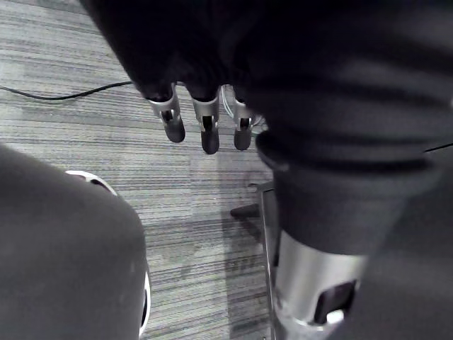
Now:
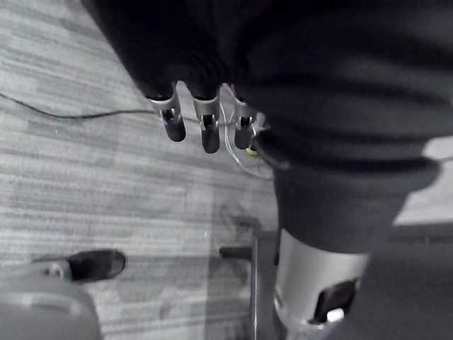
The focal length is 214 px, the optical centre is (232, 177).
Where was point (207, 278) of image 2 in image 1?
[221, 239]
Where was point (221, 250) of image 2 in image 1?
[232, 212]
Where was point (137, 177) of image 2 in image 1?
[138, 150]
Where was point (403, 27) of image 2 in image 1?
on the gripper
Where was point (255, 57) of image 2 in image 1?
on the gripper
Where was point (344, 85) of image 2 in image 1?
on the gripper
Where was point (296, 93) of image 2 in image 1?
on the gripper
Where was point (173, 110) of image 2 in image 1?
on the gripper
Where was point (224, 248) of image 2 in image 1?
[234, 210]
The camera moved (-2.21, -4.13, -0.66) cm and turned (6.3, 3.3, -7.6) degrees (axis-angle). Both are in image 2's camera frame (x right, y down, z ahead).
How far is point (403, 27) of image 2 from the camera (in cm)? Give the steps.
In image 1: it moves with the camera, so can't triangulate
Depth ~ 4.2 cm
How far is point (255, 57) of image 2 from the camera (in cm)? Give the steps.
In image 1: it moves with the camera, so can't triangulate
Depth ~ 6.3 cm
